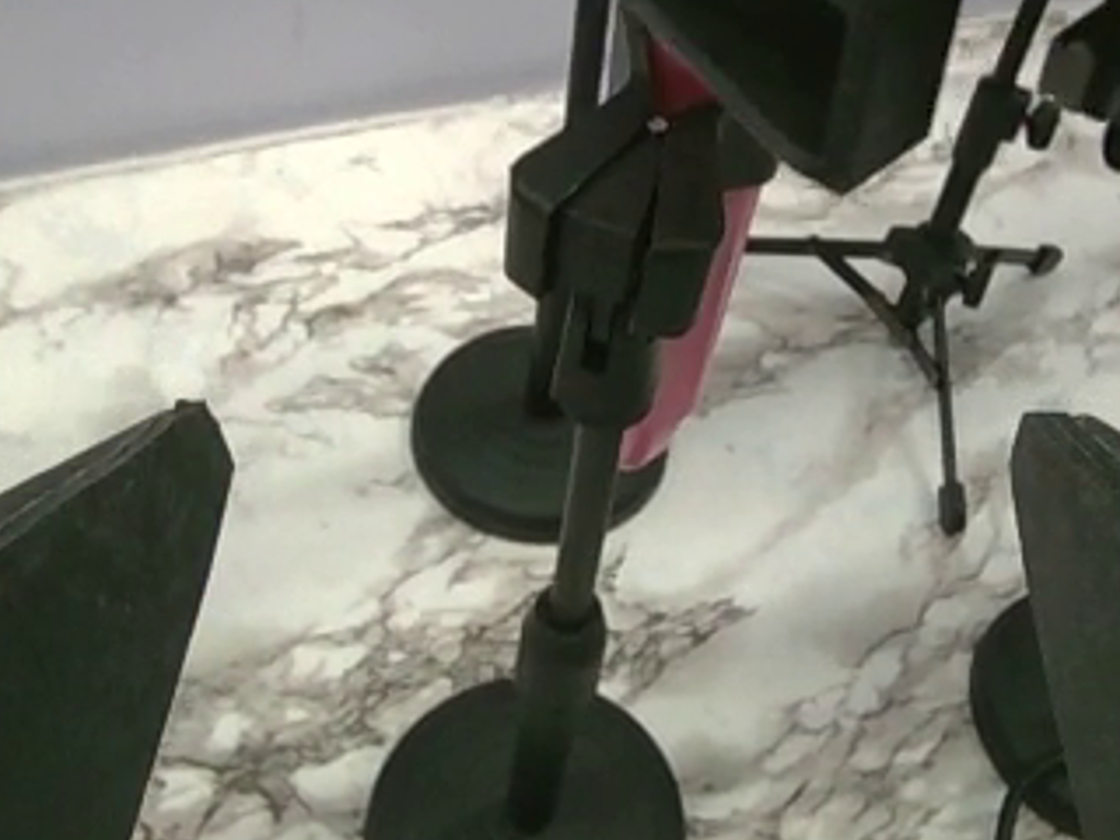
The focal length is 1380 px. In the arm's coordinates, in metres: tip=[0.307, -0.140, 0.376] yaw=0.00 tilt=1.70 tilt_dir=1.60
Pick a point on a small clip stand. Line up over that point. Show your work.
Small clip stand: pixel (523, 824)
Going straight down, the gripper lands: below the image
Offset right in the image: about 0.006 m
Offset up in the image: about 0.114 m
Image right, in the arm's axes = (cos(yaw), sin(yaw)) = (cos(0.00), sin(0.00)) = (1.000, 0.000)
Image up, in the arm's axes = (-sin(yaw), cos(yaw)) = (0.000, 1.000)
Move = offset right * image right + offset up * image up = 0.006 * (1.000, 0.000) + 0.114 * (0.000, 1.000) = (0.006, 0.114) m
New position = tip + move = (0.307, -0.140) + (0.006, 0.114) = (0.313, -0.026) m
Length of the move = sqrt(0.006^2 + 0.114^2) = 0.114 m
Lined up before moving (within 0.02 m)? 0.114 >= 0.02, so no
